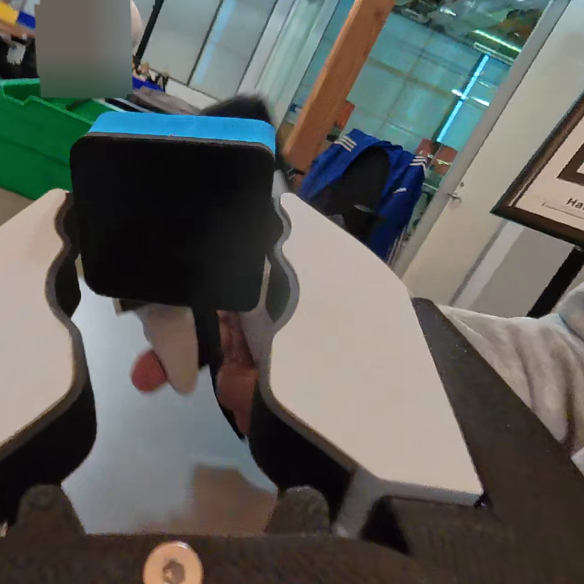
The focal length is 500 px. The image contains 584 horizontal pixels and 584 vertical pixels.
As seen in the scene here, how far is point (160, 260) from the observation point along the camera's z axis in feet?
0.42

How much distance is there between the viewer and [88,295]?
14.27 inches

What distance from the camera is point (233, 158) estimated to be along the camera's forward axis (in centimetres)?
11.2

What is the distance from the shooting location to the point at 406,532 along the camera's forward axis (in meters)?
0.07
